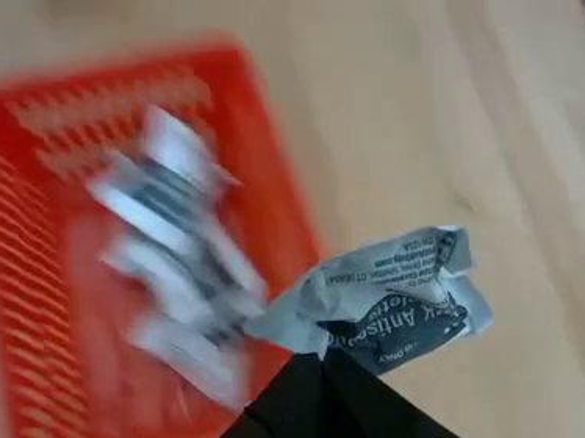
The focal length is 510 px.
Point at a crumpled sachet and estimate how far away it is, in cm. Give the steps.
Location: (385, 297)
Opposite edges: (346, 254), (388, 372)
Size in pixels = √((388 - 346)² + (372 - 254)²) = 125 px
Real size ≈ 2.6 cm
Depth = focal length · real size / size in pixels = 510 · 2.6 / 125 = 10.6 cm
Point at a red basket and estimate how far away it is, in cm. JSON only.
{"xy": [25, 282], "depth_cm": 19.2}
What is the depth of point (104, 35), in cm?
28.3
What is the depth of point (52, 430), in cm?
17.4
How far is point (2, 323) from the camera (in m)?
0.168
